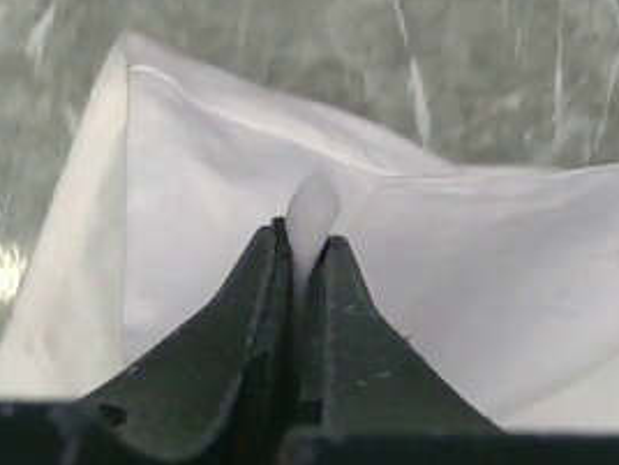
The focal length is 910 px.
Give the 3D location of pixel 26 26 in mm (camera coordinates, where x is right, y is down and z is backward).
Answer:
(-100, -73, -319)

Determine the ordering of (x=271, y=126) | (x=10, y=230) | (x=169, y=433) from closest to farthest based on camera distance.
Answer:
(x=169, y=433), (x=10, y=230), (x=271, y=126)

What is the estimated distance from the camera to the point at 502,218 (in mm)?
353

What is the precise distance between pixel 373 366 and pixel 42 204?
9.72 inches

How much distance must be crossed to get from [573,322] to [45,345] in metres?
0.193

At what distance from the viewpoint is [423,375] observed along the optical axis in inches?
3.53

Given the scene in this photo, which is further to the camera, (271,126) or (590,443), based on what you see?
(271,126)

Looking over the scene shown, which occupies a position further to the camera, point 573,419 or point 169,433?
point 573,419

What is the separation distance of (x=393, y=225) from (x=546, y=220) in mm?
63

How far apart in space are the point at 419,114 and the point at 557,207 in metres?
0.067

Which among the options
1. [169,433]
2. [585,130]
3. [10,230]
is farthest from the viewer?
[585,130]

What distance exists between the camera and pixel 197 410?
8.0cm

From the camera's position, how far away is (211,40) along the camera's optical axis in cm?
33.4

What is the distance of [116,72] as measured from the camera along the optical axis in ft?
1.066

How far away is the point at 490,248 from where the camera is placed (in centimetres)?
34.7

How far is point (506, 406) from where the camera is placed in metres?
0.339

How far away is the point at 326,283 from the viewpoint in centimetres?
11.9

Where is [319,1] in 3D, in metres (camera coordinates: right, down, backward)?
(0.004, -0.090, -0.344)

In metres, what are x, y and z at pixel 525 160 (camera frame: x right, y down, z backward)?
(0.087, -0.029, -0.360)

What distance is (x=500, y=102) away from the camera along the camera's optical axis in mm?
359

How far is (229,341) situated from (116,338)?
23.0 cm

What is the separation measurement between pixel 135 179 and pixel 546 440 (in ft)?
0.977

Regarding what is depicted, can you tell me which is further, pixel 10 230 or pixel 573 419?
pixel 573 419
